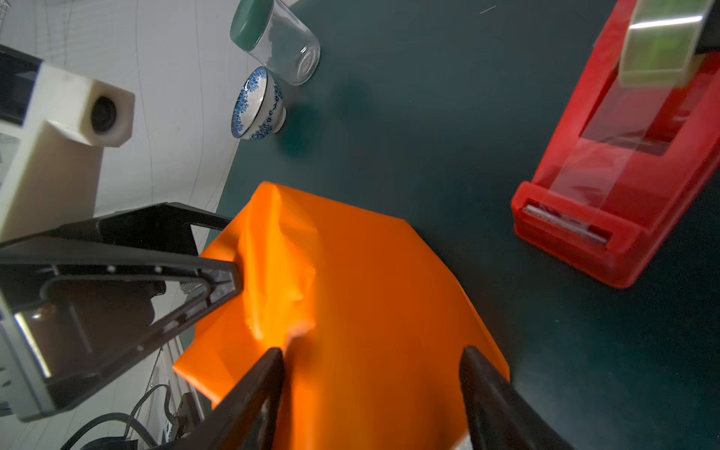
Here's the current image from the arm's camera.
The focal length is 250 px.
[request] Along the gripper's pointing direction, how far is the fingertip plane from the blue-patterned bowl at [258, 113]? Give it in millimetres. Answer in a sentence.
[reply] Only counting the approach direction, the blue-patterned bowl at [258, 113] is forward of the fingertip plane by 350mm.
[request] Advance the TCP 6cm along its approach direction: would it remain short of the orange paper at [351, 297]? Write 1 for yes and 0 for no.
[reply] 0
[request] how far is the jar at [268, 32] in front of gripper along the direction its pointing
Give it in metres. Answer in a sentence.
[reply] Measured along the approach axis, the fingertips are short of the jar at [268, 32] by 0.363m.
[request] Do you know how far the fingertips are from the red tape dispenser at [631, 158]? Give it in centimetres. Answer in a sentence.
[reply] The gap between the jaw tips and the red tape dispenser at [631, 158] is about 13.3cm.
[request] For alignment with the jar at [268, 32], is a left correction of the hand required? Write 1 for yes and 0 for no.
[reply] 1
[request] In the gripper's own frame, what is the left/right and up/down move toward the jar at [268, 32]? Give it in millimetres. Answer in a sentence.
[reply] Aligning the claw with the jar at [268, 32] in the tool frame takes 138mm to the left and 145mm up.
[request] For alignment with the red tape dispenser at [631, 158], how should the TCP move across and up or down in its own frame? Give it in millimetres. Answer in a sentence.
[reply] To center the red tape dispenser at [631, 158] on the tool axis, the gripper moves 111mm to the right and 60mm up.
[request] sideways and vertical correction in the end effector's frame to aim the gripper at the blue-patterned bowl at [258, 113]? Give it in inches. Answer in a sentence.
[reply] The sideways and vertical offset from the gripper's axis to the blue-patterned bowl at [258, 113] is 6.5in to the left and 1.8in up.
